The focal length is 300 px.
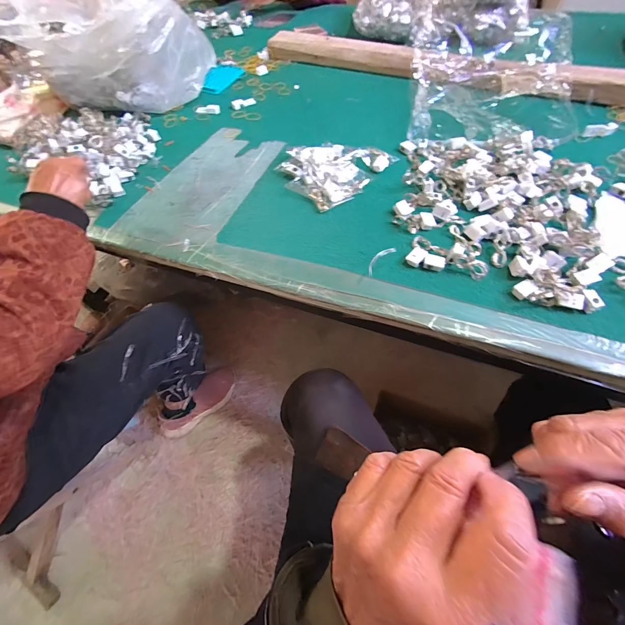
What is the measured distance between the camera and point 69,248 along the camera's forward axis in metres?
0.420

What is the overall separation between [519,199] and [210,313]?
923 millimetres

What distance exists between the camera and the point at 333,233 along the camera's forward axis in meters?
0.514

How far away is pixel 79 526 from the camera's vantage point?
81.4 centimetres

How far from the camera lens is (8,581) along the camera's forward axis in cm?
77.1

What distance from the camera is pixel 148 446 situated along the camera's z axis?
0.906 m

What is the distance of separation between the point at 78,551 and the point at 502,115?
145.3cm

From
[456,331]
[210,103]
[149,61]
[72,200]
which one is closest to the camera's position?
[456,331]

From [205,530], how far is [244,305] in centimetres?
65.2

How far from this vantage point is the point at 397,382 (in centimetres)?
96.0

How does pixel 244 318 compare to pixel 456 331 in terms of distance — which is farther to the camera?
pixel 244 318

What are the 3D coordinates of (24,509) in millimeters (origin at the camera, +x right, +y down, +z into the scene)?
(-468, 320, 495)

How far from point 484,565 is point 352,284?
360 mm

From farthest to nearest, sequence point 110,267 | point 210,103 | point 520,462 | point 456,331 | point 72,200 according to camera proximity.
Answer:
point 110,267
point 210,103
point 72,200
point 456,331
point 520,462

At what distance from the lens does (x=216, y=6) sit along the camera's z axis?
1.080 metres

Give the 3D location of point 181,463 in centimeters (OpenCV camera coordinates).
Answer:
(-36.7, 42.6, 85.7)

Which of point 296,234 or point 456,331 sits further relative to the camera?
point 296,234

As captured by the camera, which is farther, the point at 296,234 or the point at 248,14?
the point at 248,14

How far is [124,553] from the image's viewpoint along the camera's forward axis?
768 millimetres

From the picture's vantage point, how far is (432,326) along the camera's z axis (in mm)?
409

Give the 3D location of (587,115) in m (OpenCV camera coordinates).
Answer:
(0.594, -0.426, 0.660)

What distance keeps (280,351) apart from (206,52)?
31.78 inches

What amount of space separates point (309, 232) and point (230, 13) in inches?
41.94
